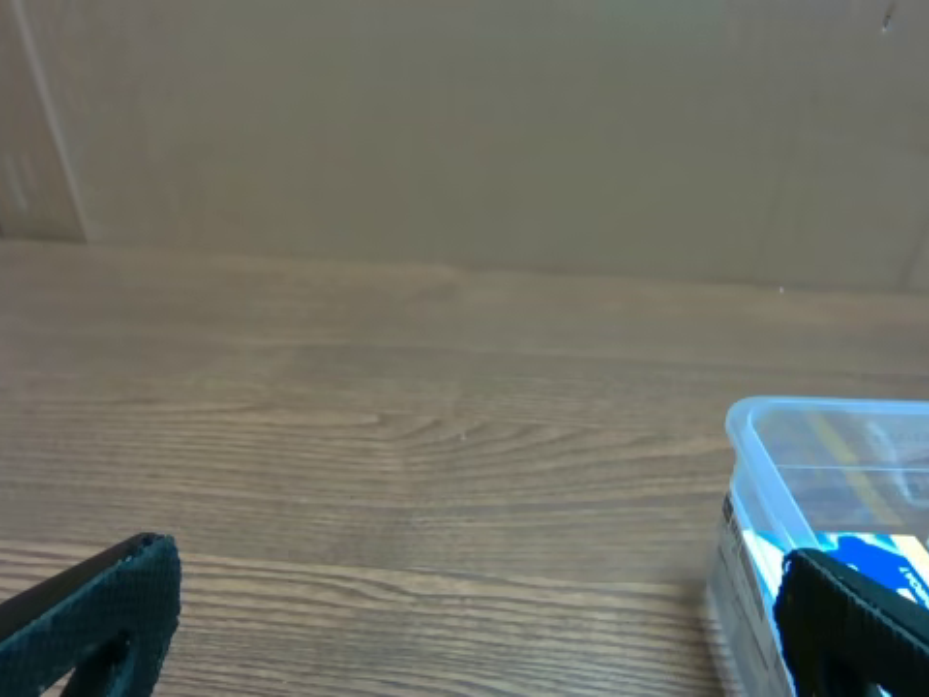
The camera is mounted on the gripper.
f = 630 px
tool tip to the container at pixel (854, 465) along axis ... 154mm
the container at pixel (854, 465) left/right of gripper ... right
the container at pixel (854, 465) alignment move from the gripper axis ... right: 167mm, down: 94mm
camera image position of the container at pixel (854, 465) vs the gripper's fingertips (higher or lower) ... higher
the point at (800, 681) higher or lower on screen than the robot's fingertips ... lower
